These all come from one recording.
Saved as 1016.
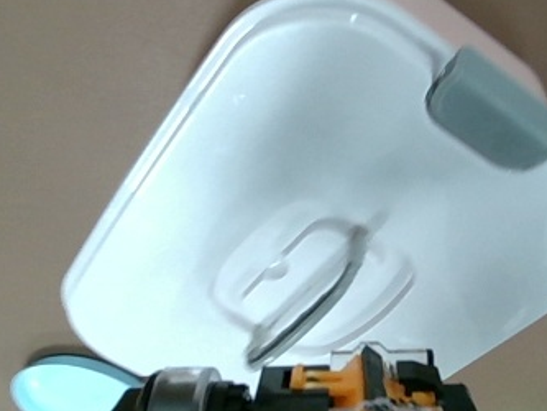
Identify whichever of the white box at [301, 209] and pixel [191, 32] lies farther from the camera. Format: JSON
{"answer": "pixel [191, 32]"}
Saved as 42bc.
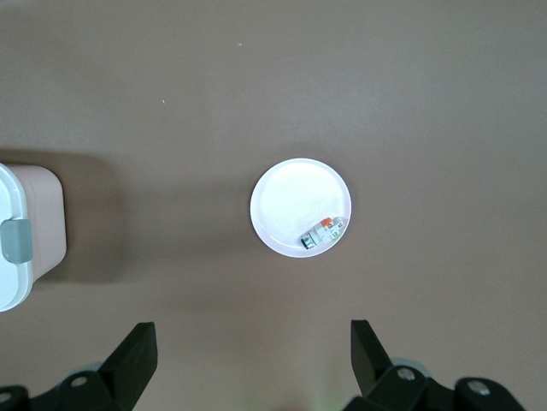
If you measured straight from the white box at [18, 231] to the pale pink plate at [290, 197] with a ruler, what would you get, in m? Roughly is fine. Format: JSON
{"answer_m": 0.43}
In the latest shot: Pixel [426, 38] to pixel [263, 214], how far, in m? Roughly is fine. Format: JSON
{"answer_m": 0.42}
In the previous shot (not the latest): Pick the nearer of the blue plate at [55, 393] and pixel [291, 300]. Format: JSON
{"answer": "pixel [291, 300]"}
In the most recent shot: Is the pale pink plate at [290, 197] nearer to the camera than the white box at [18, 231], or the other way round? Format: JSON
{"answer": "white box"}
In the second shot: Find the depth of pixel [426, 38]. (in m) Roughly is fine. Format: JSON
{"answer_m": 0.57}
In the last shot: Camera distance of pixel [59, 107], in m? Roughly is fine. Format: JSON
{"answer_m": 0.59}
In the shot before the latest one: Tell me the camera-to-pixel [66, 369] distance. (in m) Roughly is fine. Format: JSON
{"answer_m": 0.77}
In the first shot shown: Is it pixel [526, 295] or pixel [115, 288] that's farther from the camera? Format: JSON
{"answer": "pixel [115, 288]"}
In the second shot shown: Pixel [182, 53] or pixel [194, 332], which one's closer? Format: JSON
{"answer": "pixel [182, 53]"}
